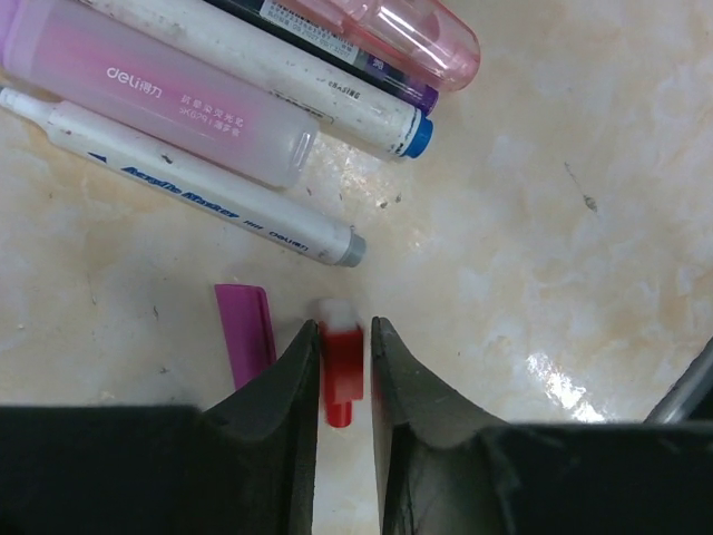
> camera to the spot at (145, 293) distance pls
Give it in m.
0.142 m.
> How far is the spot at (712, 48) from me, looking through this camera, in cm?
18.6 cm.
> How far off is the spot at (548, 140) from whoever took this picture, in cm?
17.2 cm.
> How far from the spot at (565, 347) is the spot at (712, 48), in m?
0.129 m.
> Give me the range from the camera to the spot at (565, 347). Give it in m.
0.183 m.
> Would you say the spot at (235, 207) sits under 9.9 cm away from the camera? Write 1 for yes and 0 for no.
0
